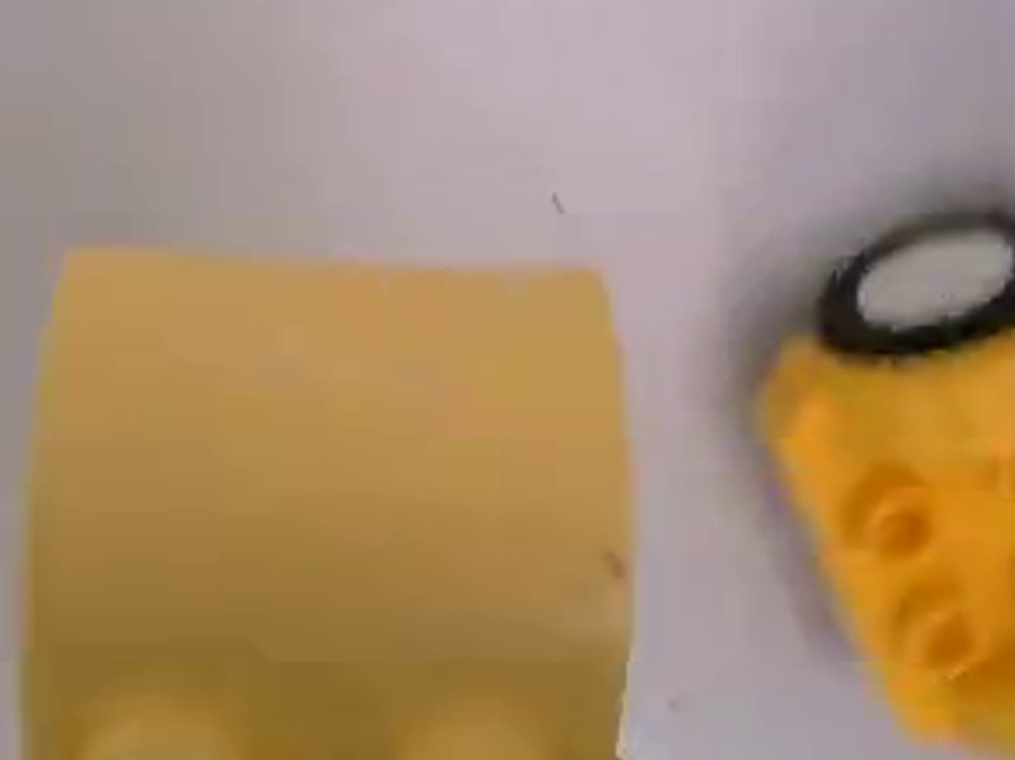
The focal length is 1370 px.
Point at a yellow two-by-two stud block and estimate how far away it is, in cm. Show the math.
Position in the image: (334, 551)
Edges: (25, 683), (616, 709)
Size in pixels = √((616 - 25)² + (709 - 683)²) = 592 px
Physical size ≈ 3.2 cm
Depth = focal length · physical size / size in pixels = 1370 · 3.2 / 592 = 7.4 cm
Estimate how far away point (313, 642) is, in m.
0.073
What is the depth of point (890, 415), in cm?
14.4
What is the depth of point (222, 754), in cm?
7.3
